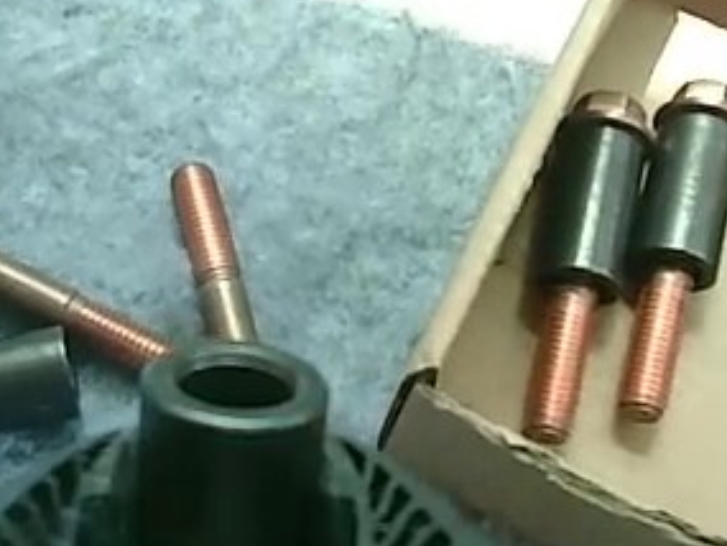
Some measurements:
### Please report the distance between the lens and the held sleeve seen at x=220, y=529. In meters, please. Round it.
Depth: 0.11 meters.

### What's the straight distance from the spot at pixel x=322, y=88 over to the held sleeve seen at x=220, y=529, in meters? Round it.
Looks like 0.16 meters.

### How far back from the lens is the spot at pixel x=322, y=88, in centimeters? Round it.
Looks like 26 centimeters.

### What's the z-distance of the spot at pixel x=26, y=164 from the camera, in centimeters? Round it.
It's roughly 24 centimeters from the lens.

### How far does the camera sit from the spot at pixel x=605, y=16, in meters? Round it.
About 0.21 meters.

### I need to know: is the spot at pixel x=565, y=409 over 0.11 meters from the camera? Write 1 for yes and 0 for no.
1

